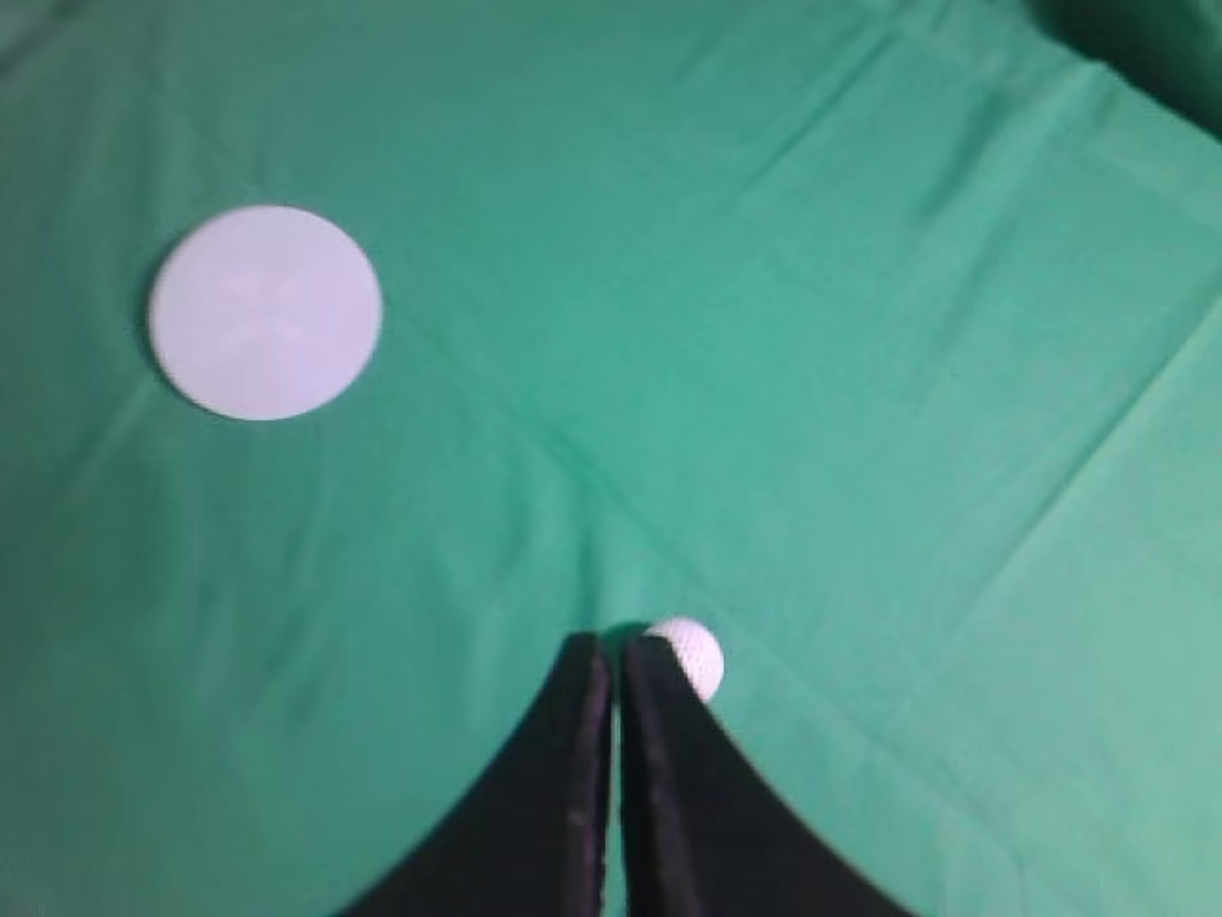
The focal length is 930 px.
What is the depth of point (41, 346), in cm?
53.7
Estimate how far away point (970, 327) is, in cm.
49.7
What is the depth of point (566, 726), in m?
0.09
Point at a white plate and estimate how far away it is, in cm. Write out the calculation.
Pixel: (268, 312)
Edges: (185, 394), (345, 233)
Apparent size = √((345 - 185)² + (394 - 233)²) = 227 px
Real size ≈ 12.5 cm
Distance = focal length × real size / apparent size = 930 × 12.5 / 227 = 51.2 cm
